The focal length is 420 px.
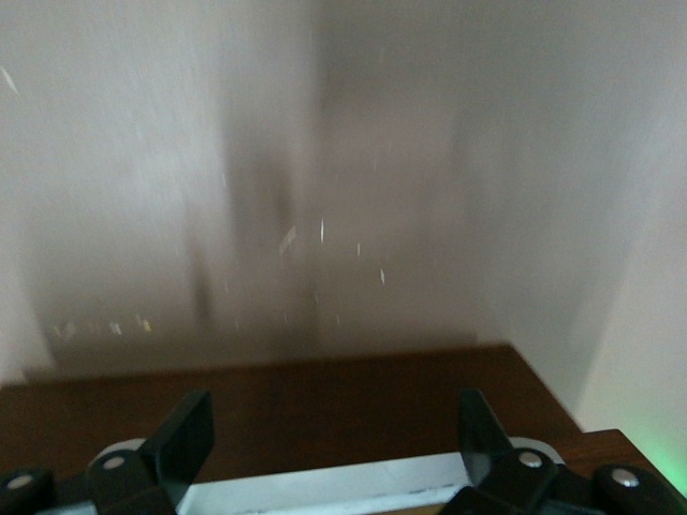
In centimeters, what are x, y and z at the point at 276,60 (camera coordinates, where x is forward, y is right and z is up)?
(20.6, -3.5, 10.0)

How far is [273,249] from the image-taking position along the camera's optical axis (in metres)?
0.248

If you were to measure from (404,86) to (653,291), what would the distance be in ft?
0.801

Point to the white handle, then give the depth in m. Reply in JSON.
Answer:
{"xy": [322, 488], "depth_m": 0.189}

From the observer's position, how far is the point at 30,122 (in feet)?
0.662

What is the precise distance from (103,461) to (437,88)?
21.7 cm

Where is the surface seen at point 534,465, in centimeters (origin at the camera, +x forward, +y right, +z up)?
(10.2, 4.6, -5.0)

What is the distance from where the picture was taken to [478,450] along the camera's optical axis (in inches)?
4.84

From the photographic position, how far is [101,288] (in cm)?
24.3

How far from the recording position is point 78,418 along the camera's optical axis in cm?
22.9

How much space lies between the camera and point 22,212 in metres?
0.219

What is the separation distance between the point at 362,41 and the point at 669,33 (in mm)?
172

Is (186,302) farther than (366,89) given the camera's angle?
Yes

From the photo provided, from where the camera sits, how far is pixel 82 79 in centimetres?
19.7

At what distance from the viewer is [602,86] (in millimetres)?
235

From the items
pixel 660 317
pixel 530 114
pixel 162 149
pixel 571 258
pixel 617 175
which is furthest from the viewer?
pixel 660 317

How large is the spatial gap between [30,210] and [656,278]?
405 mm

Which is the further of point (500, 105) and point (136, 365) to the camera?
point (136, 365)
